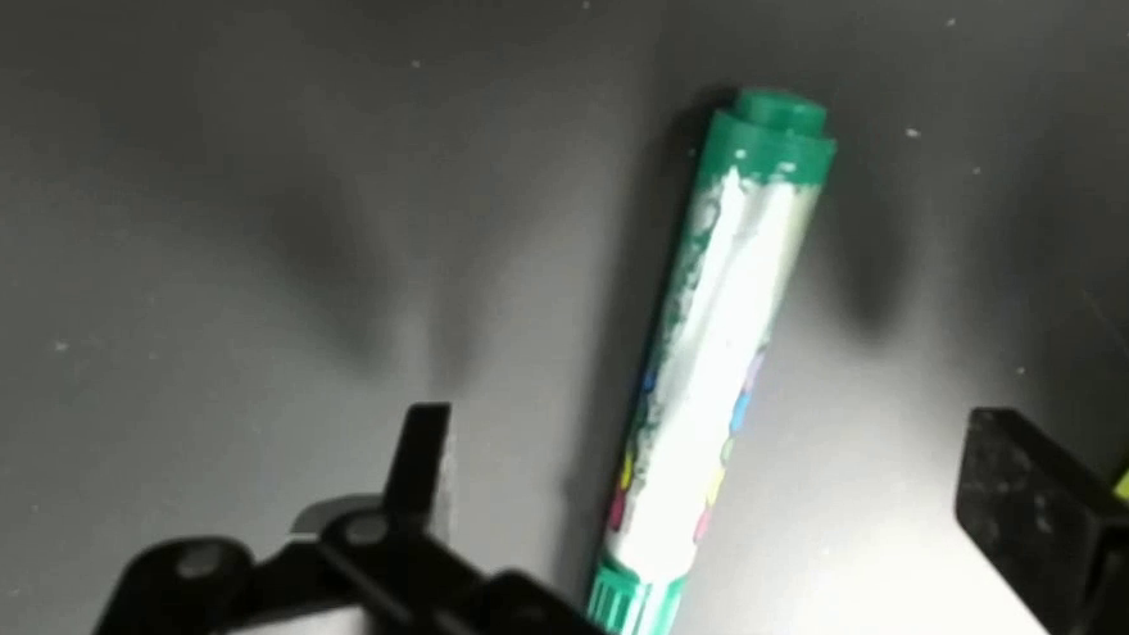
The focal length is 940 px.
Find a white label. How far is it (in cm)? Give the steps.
Position in the image: (711, 355)
Opposite edges: (662, 361), (742, 388)
Size in the image = sqrt((742 - 662)**2 + (388 - 361)**2) = 84 px
Physical size ~ 1.4 cm
Distance from the camera = focal length * physical size / size in the image = 940 * 1.4 / 84 = 15.7 cm
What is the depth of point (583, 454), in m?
0.179
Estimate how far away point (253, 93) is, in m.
0.151
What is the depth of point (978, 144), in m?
0.159
